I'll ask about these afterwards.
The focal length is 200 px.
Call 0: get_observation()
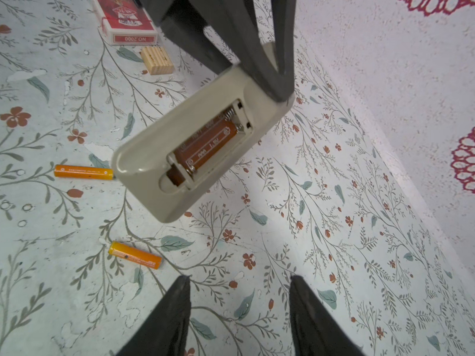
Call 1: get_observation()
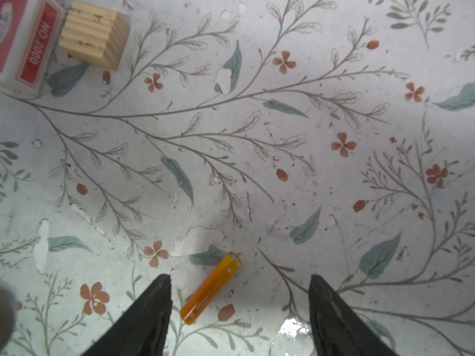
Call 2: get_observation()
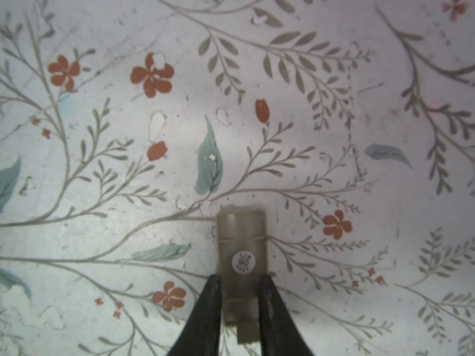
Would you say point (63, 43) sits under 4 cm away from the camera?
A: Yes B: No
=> B
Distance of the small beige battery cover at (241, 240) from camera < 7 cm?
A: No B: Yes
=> A
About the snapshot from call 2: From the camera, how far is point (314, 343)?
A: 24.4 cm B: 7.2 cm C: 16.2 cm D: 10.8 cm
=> D
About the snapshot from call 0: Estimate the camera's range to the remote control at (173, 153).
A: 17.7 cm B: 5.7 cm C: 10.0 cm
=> C
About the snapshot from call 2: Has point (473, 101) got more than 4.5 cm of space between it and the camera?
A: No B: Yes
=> B
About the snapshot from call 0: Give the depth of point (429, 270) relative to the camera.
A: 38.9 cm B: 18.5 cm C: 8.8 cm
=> A
